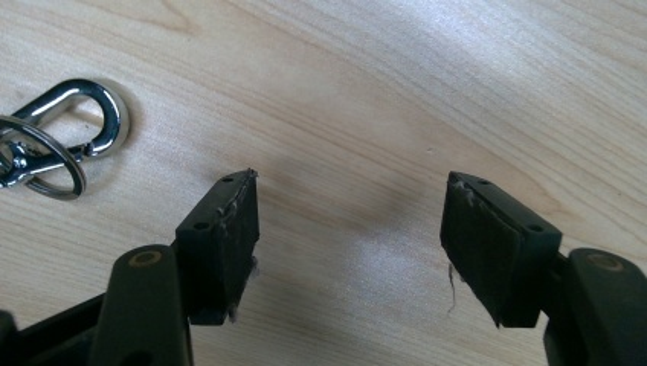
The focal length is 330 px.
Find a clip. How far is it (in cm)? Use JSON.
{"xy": [29, 162], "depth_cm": 10.0}
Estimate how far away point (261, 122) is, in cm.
10.8
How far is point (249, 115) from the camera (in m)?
0.107
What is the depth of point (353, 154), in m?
0.113
